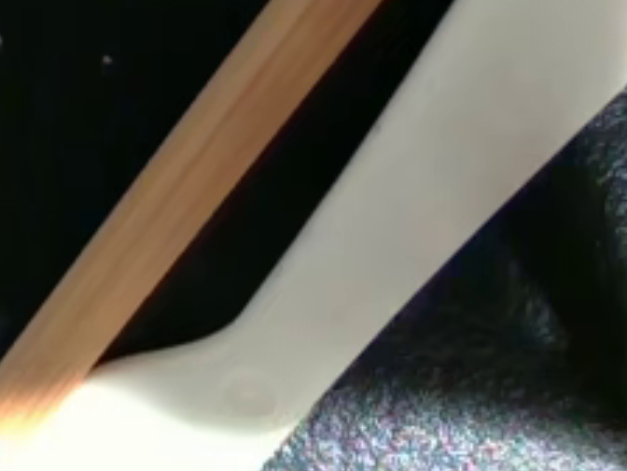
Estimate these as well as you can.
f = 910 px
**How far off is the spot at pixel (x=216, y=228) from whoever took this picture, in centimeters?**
9.2 centimeters

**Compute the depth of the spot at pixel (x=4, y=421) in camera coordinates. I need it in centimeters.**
9.9 centimeters

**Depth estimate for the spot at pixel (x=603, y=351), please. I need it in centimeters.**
9.9 centimeters

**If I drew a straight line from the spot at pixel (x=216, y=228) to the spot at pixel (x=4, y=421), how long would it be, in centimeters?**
3.2 centimeters

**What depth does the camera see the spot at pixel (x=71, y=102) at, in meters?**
0.090 meters

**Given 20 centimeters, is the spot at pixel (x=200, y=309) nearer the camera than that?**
yes

